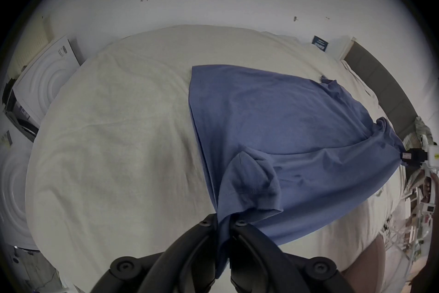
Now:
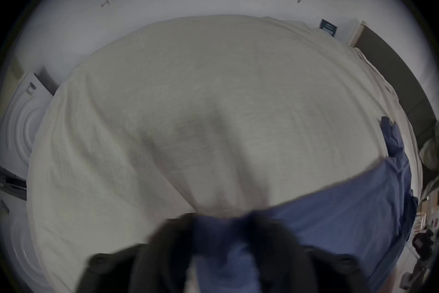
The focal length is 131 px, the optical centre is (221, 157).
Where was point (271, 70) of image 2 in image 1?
[251, 59]
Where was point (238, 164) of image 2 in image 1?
[226, 82]
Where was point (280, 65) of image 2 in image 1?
[258, 57]
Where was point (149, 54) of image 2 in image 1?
[183, 44]
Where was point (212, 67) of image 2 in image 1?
[220, 54]
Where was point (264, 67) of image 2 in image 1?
[247, 57]
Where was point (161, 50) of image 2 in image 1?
[192, 43]
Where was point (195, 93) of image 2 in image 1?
[211, 62]
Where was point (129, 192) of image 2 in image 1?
[174, 86]
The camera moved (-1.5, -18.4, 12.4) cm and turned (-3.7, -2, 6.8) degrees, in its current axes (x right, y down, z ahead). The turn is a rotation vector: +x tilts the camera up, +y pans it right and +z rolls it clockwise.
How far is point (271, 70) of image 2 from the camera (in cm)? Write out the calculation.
Same point in image 1: (251, 59)
Lens distortion: too large to triangulate
Estimated depth ≈ 16.8 cm
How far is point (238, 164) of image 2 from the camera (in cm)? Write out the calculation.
Same point in image 1: (226, 82)
Lens distortion: too large to triangulate
Estimated depth ≈ 11.8 cm
